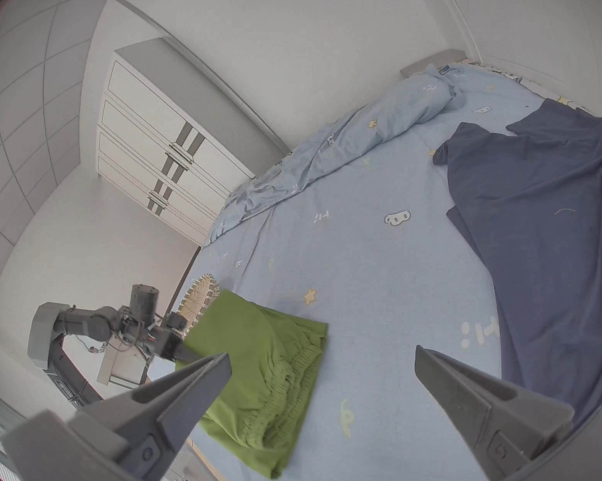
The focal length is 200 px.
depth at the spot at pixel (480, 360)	14.8 centimeters
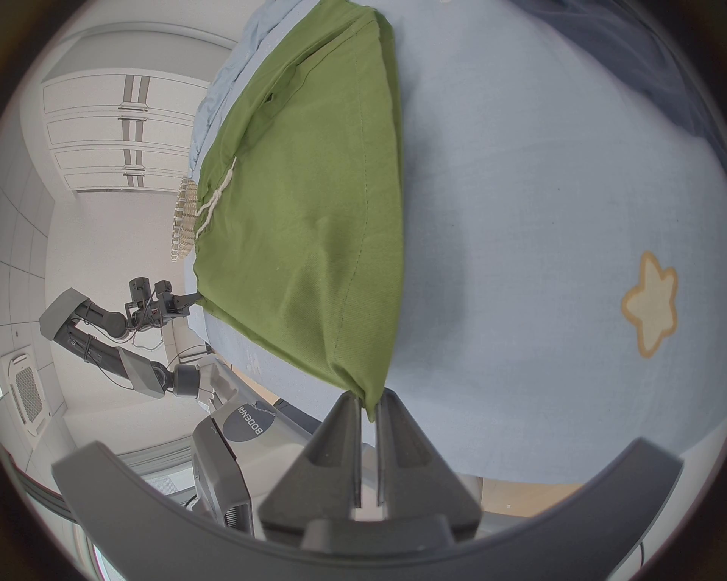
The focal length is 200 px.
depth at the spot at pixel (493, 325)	7.1 centimeters
